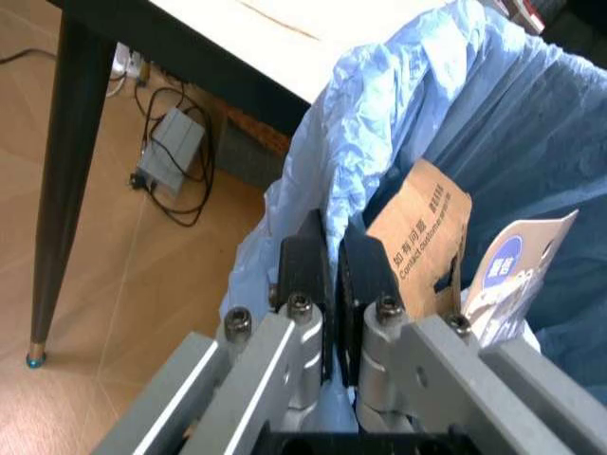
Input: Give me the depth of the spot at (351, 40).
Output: Somewhere near 0.323 m.
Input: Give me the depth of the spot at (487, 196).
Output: Somewhere near 0.205 m.
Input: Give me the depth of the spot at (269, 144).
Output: Somewhere near 1.137 m.
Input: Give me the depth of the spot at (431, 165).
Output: Somewhere near 0.169 m.
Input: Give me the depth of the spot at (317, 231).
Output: Somewhere near 0.118 m.
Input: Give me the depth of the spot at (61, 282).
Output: Somewhere near 0.517 m.
